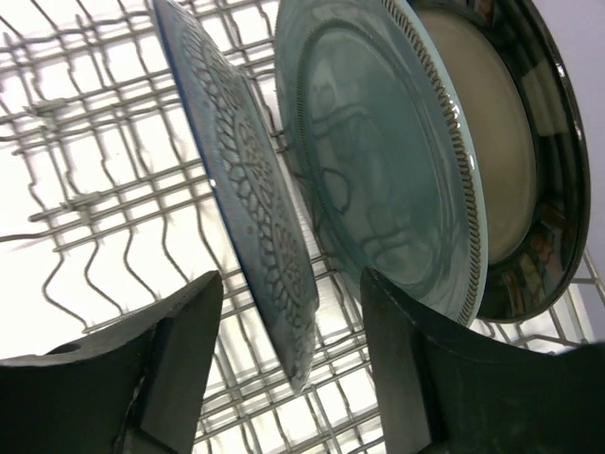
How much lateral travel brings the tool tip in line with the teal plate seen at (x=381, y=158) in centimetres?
Around 4.6 cm to the right.
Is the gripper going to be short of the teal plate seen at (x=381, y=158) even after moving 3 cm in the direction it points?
Yes.
